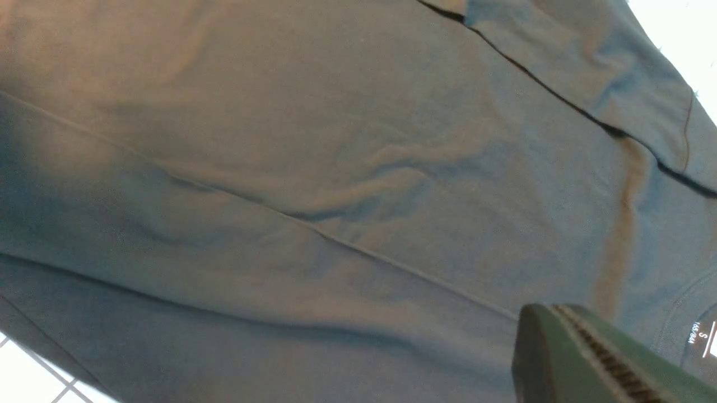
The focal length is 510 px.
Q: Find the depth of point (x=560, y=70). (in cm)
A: Around 43.3 cm.
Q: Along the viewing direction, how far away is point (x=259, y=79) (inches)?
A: Around 15.0 in.
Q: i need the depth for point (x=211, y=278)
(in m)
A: Around 0.339 m.
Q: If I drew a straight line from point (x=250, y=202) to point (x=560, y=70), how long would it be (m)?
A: Around 0.281 m.
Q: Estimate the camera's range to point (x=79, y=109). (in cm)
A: Around 35.4 cm.
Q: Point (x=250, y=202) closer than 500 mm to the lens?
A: Yep.
